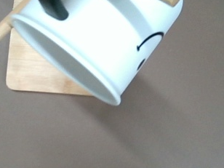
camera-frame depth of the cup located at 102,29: 16.1 centimeters
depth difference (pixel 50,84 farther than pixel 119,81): 25.7 centimeters
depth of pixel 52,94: 43.8 centimeters
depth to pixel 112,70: 16.6 centimeters
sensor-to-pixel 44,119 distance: 43.3 centimeters
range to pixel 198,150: 45.8 centimeters
